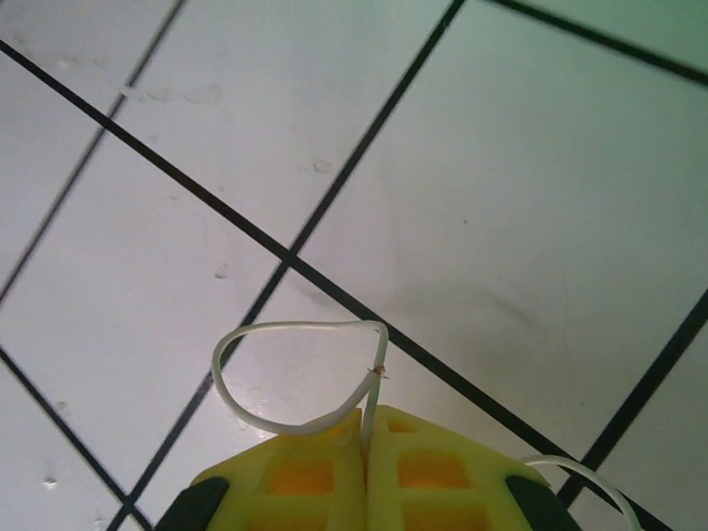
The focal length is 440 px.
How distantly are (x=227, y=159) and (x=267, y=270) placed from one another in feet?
0.141

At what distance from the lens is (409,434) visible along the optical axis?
77mm

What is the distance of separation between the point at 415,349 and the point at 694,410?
68mm

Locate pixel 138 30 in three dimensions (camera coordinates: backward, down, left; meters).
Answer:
(-0.173, -0.096, 0.086)

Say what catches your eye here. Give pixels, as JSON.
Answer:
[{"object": "white wire", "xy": [298, 324]}]

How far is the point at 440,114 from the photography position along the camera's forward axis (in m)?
0.130

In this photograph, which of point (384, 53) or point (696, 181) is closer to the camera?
point (696, 181)

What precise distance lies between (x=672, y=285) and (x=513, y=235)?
0.129 ft

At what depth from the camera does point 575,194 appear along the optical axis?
11.6 centimetres

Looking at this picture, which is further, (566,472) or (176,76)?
(176,76)

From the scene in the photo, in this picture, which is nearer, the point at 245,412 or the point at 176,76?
the point at 245,412

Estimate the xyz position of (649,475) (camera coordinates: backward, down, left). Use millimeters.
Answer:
(-103, 49, -71)

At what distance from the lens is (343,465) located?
0.067m

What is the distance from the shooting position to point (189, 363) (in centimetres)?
14.5

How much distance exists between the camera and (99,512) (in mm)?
149

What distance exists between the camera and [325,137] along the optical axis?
0.141 m

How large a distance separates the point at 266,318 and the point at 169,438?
0.053 m

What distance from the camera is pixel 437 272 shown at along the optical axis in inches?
4.91
